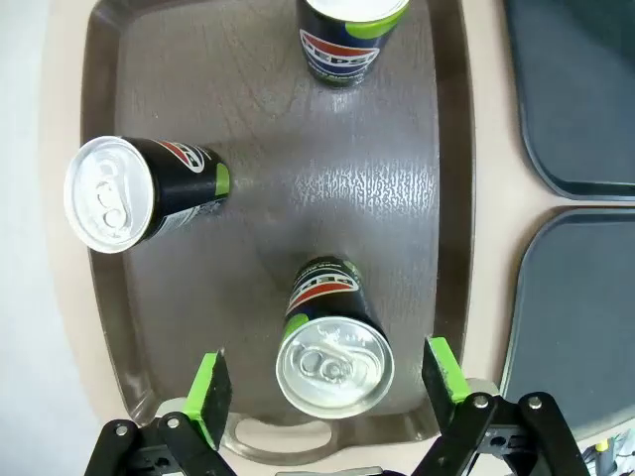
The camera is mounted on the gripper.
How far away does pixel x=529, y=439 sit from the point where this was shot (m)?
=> Around 0.080 m
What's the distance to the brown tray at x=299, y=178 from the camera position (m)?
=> Around 0.248 m
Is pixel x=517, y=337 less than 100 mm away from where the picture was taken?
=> No
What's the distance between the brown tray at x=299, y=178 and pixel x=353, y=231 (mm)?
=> Around 54 mm
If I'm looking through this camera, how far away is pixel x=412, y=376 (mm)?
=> Around 288 mm
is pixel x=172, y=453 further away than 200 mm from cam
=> No
